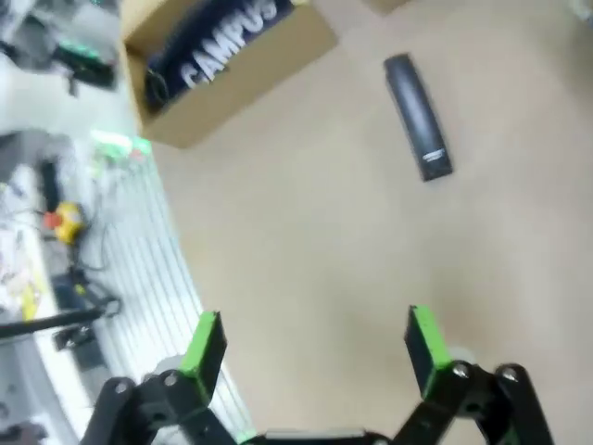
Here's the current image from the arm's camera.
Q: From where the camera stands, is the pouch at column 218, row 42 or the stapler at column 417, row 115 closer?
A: the stapler
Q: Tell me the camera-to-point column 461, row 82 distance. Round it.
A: 0.29 m
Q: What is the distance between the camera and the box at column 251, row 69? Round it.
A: 0.33 m
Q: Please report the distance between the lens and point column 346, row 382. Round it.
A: 0.33 m
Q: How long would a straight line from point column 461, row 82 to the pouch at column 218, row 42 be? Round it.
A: 0.29 m
